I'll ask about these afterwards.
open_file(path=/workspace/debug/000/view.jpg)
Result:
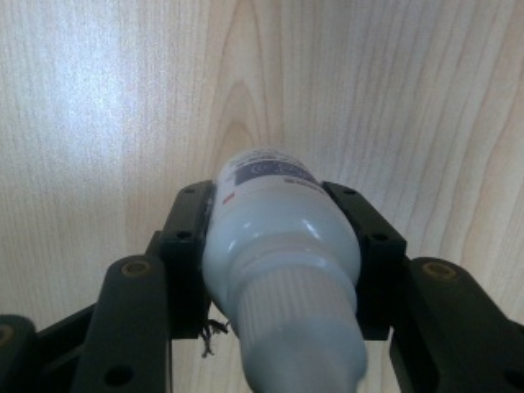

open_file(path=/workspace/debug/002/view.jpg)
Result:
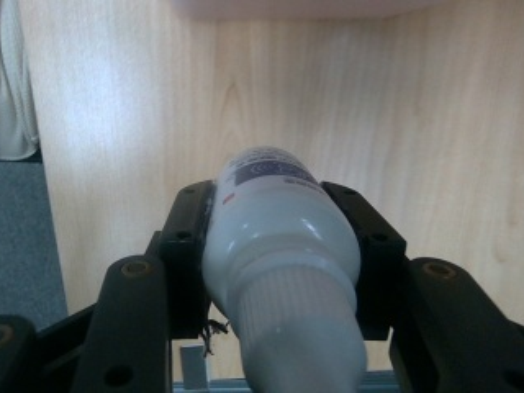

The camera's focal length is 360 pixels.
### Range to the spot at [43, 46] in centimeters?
The camera is 20 cm from the spot at [43, 46].

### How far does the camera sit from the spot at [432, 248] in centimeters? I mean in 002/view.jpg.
29 cm.

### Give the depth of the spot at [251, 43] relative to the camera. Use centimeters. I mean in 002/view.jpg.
It's roughly 22 cm from the lens.

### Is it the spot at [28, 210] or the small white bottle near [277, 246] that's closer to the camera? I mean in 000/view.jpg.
Looks like the small white bottle near [277, 246].

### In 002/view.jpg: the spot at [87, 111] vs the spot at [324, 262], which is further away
The spot at [87, 111] lies farther out.

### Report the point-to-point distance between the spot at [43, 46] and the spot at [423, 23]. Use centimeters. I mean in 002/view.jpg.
Roughly 24 cm.

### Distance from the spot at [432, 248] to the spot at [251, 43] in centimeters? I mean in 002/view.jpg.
roughly 21 cm

